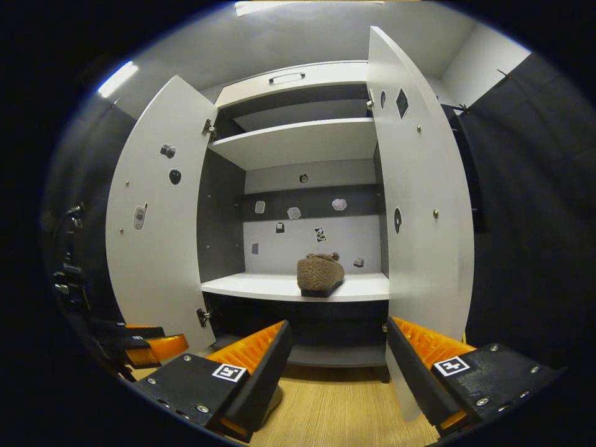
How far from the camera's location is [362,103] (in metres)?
0.496

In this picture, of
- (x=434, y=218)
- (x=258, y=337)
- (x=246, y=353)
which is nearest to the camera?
(x=246, y=353)

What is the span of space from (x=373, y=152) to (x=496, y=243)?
2.198 ft

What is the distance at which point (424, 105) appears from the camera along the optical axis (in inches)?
4.90

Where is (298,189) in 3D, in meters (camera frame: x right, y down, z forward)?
(-0.001, -0.146, 0.731)

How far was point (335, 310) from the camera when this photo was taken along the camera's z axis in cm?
61.0

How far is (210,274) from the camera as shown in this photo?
1.729ft

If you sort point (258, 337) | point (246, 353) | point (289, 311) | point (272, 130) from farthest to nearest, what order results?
point (289, 311)
point (272, 130)
point (258, 337)
point (246, 353)

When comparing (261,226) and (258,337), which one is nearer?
(258,337)

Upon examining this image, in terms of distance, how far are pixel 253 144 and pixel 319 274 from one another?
1.430 ft

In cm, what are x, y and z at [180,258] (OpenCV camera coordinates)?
(-29.0, 9.1, 41.0)

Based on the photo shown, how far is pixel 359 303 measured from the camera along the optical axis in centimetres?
58.8

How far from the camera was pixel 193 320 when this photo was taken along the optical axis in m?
0.407

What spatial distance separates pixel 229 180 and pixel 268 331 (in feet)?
2.027

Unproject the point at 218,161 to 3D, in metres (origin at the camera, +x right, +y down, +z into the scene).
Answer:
(-0.260, -0.220, 0.562)

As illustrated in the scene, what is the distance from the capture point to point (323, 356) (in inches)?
14.67

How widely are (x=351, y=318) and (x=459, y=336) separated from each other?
565 millimetres

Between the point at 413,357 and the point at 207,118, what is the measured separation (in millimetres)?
671

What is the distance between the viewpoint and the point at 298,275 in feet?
1.259

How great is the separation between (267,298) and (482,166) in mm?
1035

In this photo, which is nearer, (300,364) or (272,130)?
(300,364)

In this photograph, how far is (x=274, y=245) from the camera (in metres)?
0.742

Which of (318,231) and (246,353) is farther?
(318,231)
